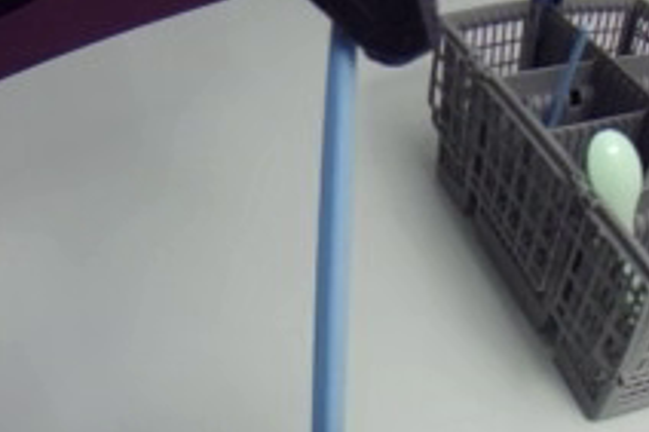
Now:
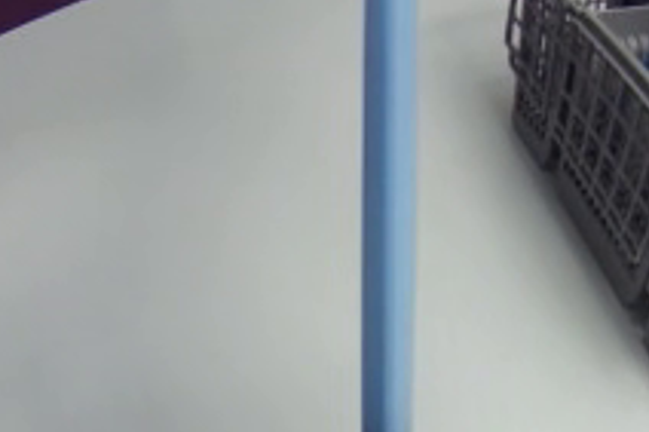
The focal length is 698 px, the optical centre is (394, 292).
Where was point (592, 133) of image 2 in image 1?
[501, 181]
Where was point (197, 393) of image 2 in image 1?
[164, 417]
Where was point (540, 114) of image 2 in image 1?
[459, 166]
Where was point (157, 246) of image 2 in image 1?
[124, 290]
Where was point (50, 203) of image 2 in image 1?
[25, 252]
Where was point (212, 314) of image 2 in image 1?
[175, 348]
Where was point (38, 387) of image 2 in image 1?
[22, 415]
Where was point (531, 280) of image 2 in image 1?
[453, 311]
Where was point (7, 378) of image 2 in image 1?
out of view
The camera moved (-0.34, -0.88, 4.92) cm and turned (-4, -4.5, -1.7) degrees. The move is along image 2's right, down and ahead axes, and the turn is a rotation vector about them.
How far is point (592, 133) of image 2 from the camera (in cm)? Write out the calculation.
Same point in image 1: (501, 181)
Lens distortion: too large to triangulate
Depth ≈ 29.7 cm
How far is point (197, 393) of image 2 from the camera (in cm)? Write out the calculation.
Same point in image 1: (164, 417)
Lens distortion: too large to triangulate
Depth ≈ 30.7 cm
